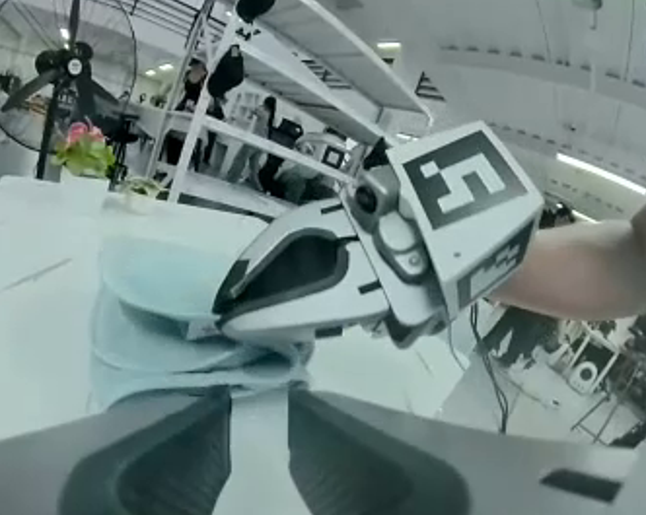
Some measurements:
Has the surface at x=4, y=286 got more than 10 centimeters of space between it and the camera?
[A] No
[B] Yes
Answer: B
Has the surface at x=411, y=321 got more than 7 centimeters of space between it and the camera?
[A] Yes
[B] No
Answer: A
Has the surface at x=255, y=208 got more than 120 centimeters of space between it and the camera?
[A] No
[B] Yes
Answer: B
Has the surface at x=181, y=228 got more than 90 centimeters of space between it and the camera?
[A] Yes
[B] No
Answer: B
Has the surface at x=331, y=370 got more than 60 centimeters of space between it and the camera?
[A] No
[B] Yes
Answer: A
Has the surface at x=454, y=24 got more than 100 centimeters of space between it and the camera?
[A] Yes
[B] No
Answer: A
